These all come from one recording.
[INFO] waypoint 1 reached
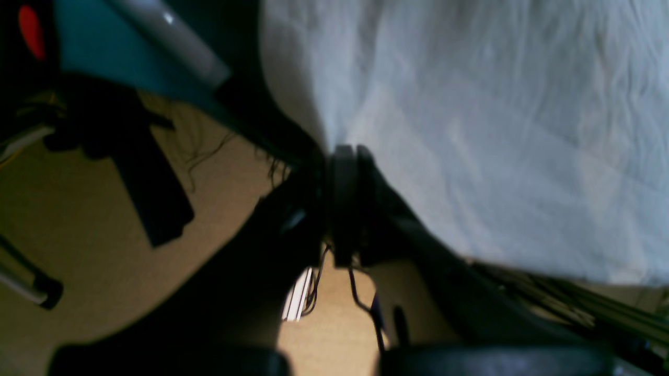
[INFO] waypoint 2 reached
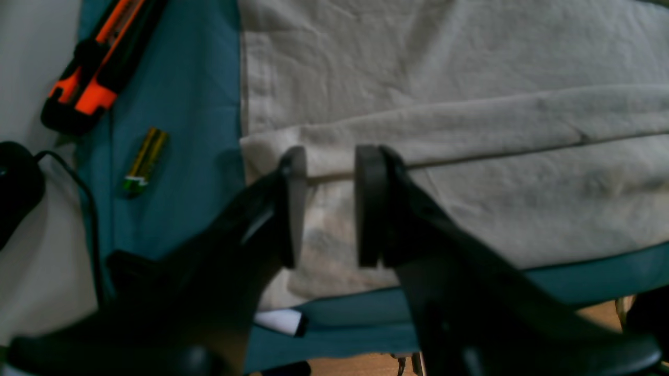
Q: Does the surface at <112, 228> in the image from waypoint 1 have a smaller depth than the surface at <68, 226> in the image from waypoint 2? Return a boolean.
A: false
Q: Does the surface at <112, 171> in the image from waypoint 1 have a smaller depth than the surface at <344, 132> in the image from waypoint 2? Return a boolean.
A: false
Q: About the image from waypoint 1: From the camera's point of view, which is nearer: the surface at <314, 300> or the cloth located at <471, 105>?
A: the cloth located at <471, 105>
